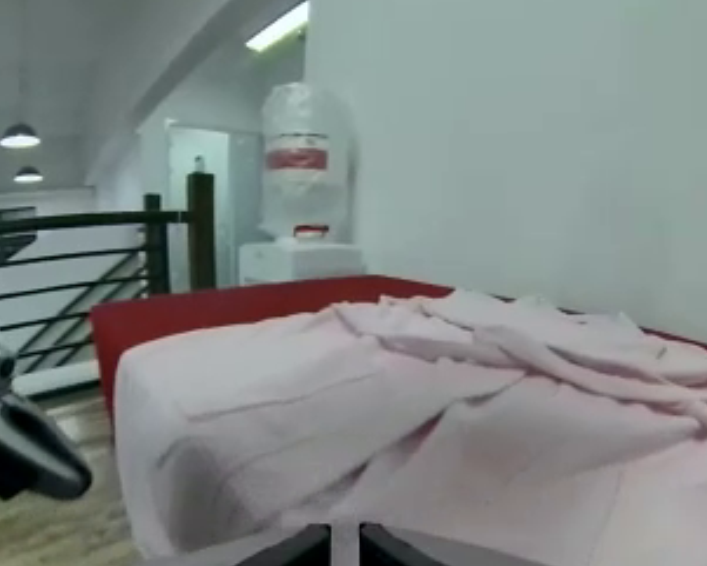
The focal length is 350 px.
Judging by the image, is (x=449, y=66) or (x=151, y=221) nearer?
(x=449, y=66)

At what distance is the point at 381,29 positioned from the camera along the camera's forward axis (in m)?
1.04

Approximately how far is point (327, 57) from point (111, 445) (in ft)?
5.83

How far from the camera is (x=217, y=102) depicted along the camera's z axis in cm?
382.9

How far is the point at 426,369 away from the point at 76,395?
215.8cm

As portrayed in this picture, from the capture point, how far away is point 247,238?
13.731ft

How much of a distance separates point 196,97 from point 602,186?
13.940 ft

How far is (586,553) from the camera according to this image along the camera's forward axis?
0.11m

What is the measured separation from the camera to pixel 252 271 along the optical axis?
1051 millimetres

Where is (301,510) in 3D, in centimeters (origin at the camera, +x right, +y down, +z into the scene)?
(-2.4, 10.4, 14.0)

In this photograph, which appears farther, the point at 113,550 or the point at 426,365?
the point at 113,550

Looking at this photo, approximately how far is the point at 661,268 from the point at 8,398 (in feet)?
3.23

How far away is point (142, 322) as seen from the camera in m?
0.46

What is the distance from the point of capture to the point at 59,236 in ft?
6.67

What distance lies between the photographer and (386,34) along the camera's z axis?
102.8cm

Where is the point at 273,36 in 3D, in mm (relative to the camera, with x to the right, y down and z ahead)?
(-763, -2523, 3303)

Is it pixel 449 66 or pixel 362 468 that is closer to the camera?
pixel 362 468

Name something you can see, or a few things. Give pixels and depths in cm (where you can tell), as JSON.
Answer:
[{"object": "strip light", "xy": [280, 29], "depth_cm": 319.0}, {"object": "white wall", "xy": [696, 43]}]
